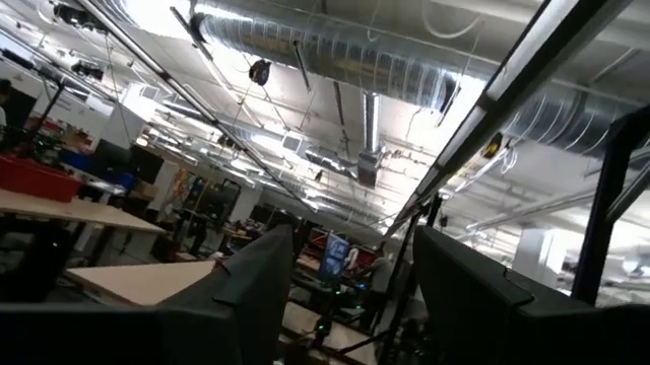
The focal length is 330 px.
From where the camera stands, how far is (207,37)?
2.990 metres

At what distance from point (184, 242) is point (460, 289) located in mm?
5522

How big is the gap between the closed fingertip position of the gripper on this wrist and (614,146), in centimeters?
90.6

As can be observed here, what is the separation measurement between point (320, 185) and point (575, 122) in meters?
4.138

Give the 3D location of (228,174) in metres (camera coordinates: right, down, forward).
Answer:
(-1.712, -0.180, 5.677)

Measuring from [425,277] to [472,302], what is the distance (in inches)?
0.94

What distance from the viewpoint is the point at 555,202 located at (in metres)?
4.104

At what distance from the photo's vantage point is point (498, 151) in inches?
140.46

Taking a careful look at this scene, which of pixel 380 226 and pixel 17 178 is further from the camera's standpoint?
pixel 380 226

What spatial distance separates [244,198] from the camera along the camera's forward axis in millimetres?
5589

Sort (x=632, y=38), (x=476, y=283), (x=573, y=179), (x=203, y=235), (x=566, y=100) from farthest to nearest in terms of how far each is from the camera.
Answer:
(x=203, y=235) → (x=573, y=179) → (x=566, y=100) → (x=632, y=38) → (x=476, y=283)

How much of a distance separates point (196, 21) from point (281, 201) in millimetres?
3362

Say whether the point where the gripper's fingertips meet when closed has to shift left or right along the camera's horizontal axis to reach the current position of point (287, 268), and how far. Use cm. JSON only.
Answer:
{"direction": "left", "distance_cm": 2.1}

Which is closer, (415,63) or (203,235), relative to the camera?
(415,63)

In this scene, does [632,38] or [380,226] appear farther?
[380,226]

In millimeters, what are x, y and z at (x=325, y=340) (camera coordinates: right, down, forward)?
(-11, 940, 1987)

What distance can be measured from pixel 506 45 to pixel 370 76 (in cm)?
94.8

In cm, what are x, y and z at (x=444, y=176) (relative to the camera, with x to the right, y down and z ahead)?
(102.5, -7.3, 287.7)

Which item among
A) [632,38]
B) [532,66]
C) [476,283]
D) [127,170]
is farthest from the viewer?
[127,170]

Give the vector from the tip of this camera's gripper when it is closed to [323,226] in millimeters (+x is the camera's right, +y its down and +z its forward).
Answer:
(-76, 697, 5600)

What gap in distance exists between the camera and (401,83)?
8.143ft

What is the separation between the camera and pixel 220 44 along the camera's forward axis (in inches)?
118.51

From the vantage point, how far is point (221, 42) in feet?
9.714

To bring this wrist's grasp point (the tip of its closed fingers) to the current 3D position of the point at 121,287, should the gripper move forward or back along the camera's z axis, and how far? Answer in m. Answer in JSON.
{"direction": "forward", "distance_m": 1.436}

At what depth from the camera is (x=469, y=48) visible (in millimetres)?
2333

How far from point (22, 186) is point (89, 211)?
54.4cm

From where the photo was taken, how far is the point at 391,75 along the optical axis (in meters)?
2.462
